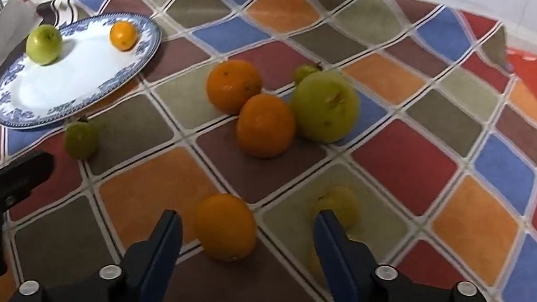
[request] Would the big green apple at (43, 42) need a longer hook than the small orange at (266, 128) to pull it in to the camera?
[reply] yes
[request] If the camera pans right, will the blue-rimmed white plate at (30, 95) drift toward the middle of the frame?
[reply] no
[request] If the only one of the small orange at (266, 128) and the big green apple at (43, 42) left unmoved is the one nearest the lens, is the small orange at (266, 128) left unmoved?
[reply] yes
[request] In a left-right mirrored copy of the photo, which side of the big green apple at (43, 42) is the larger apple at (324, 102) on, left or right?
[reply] left
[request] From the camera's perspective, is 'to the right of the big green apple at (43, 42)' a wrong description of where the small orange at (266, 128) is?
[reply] no
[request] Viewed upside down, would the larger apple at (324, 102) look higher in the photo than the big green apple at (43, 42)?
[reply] yes
